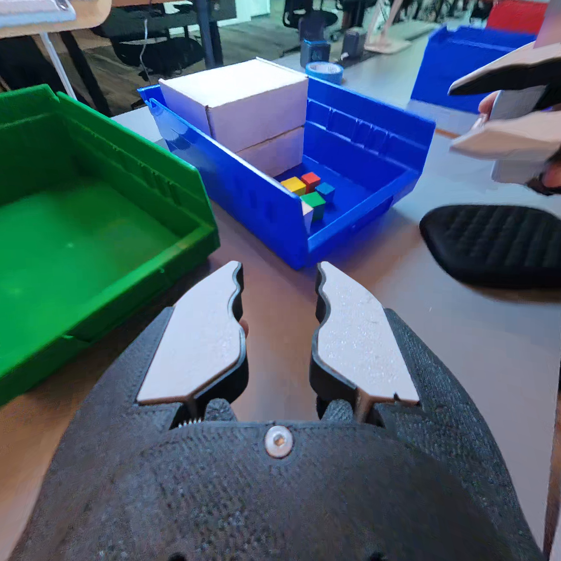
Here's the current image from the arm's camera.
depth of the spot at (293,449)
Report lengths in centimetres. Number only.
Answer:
4.9
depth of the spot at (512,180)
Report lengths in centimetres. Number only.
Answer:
18.3
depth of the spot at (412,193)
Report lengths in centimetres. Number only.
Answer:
35.3
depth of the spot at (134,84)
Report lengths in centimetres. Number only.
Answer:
245.5
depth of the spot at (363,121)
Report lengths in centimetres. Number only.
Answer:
30.6
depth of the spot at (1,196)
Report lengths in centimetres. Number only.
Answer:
29.9
